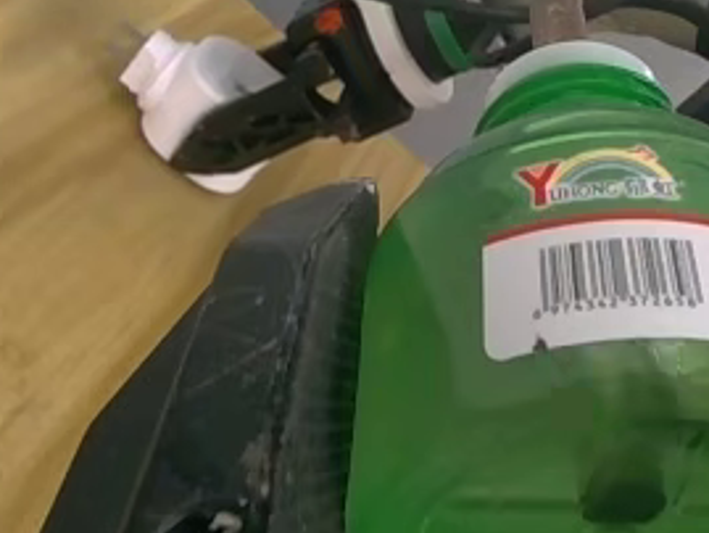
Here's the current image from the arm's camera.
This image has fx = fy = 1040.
How far does the spot at <662, 428> lie from the point of view of this shot? 2.6 in
How far does the spot at <362, 3> lie from the point of view of this shot? 15.2 in
How far does the spot at <162, 273> lie from the point of view of this shot? 17.1 in
How far does the spot at <278, 83> lie from the point of view of this shot? 16.9 in
How far does the spot at <538, 178> lie from the point of view of this shot? 3.1 in
How far does the spot at <705, 244> lie from the point of view of this shot? 2.7 in
